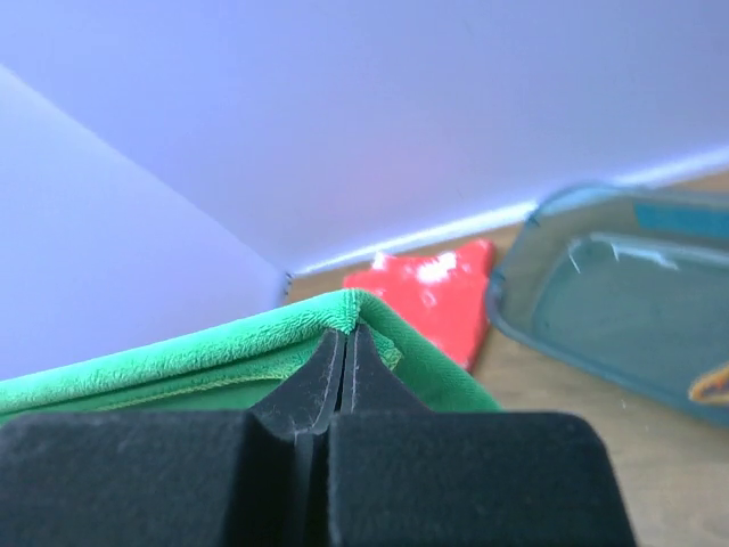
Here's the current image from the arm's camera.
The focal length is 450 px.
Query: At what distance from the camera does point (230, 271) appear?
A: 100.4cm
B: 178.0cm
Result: A
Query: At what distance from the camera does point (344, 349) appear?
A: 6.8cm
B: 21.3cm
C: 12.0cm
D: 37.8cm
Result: C
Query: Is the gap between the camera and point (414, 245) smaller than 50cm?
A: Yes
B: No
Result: B
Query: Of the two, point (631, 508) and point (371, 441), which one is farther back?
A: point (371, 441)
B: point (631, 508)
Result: B
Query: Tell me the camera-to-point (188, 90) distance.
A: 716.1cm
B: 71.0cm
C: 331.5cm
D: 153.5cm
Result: B
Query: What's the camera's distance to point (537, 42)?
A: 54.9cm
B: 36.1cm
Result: A
